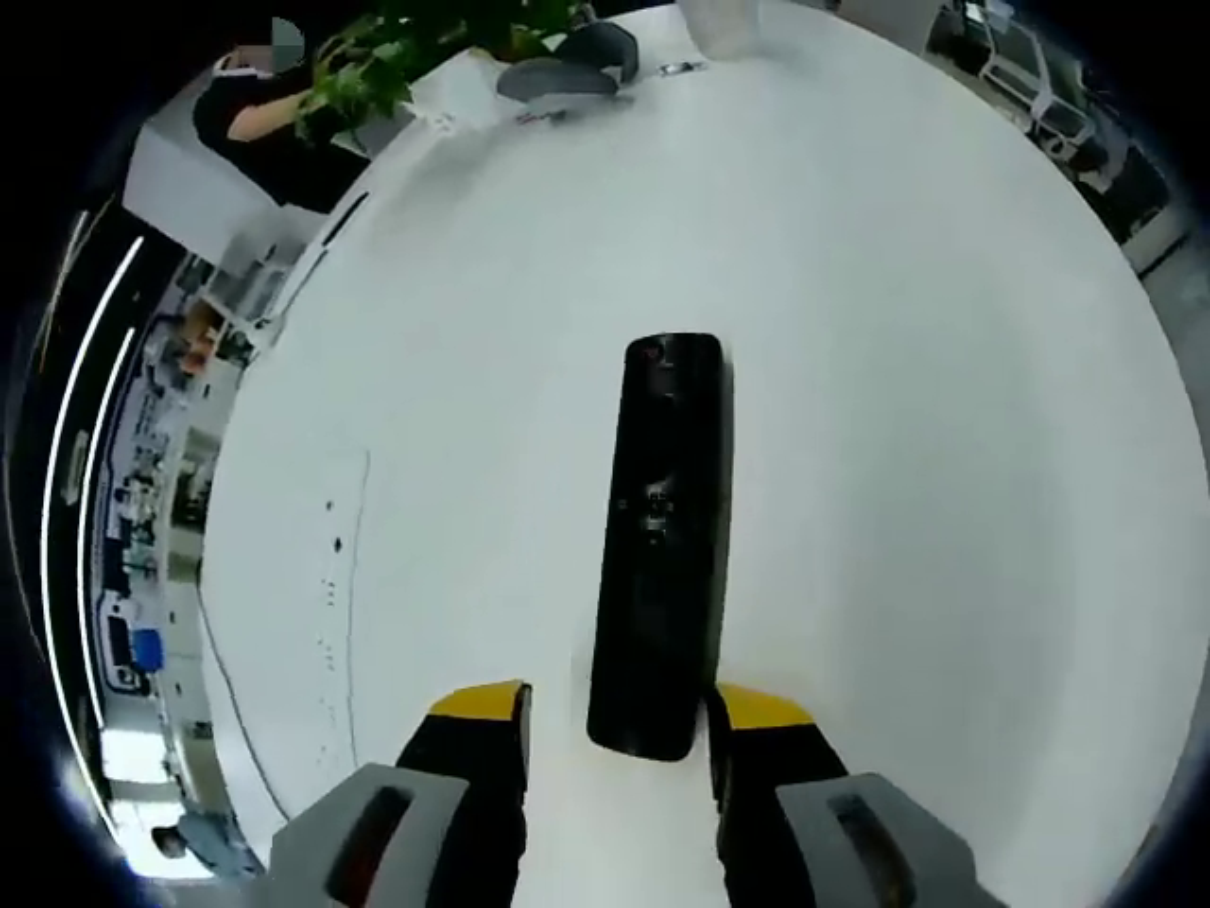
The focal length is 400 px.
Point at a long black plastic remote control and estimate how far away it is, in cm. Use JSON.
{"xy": [656, 545], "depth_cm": 12.6}
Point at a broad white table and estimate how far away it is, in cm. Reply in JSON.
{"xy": [946, 379], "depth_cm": 11.6}
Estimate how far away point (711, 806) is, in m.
0.110
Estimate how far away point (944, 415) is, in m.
0.114
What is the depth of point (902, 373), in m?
0.123
